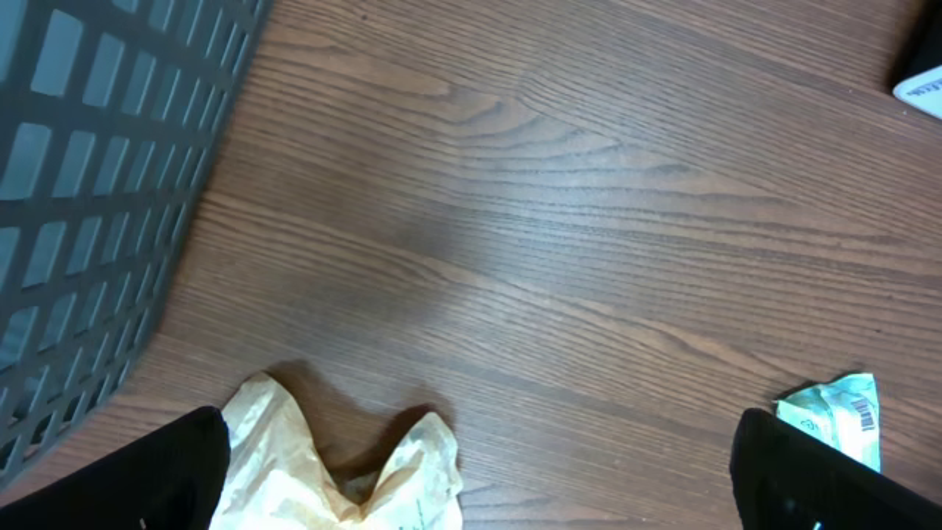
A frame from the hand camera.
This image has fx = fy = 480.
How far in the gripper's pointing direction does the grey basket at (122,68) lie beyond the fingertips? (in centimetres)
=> 12.7 centimetres.
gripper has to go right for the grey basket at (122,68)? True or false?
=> False.
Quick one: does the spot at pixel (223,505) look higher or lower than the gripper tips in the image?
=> Lower.
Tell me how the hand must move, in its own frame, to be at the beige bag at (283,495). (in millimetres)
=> 125 millimetres to the left / 199 millimetres down / 142 millimetres forward.
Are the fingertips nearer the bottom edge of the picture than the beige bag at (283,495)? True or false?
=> False.
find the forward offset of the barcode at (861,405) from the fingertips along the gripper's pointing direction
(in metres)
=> 0.223 metres.
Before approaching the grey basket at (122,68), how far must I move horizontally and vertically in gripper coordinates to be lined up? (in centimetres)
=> 13.6 centimetres to the left / 6.0 centimetres up.
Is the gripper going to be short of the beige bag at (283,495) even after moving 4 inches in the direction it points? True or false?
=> True.
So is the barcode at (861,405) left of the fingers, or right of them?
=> Right.
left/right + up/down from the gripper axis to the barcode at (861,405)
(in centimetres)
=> 31.1 centimetres to the right / 19.6 centimetres down.
